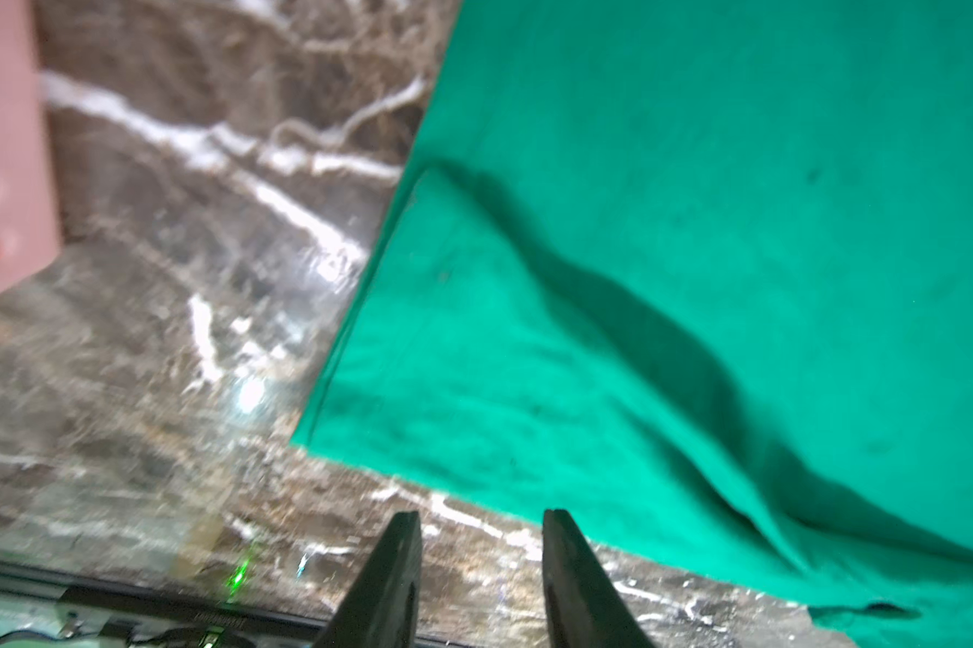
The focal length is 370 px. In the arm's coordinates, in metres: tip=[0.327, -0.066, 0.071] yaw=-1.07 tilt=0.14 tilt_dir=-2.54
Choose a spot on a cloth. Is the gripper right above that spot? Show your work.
Cloth: at (674, 326)
Spot straight below the gripper: (477, 369)
Gap right in the picture ≈ 0.070 m
Gap up in the picture ≈ 0.018 m
Picture right, in the arm's axes = (cos(yaw), sin(yaw)) = (cos(-1.07), sin(-1.07)) = (0.480, -0.877)
Picture up, in the arm's axes = (-sin(yaw), cos(yaw)) = (0.877, 0.480)
Move = gap right × picture right + gap up × picture up = 0.070 × (0.480, -0.877) + 0.018 × (0.877, 0.480) = (0.049, -0.053) m
Goal = tip + move = (0.327, -0.066) + (0.049, -0.053) = (0.376, -0.119) m
Distance to move = √(0.049² + (-0.053)²) = 0.072 m
Lined up (within 0.02 m)? 0.072 ≥ 0.02, so no
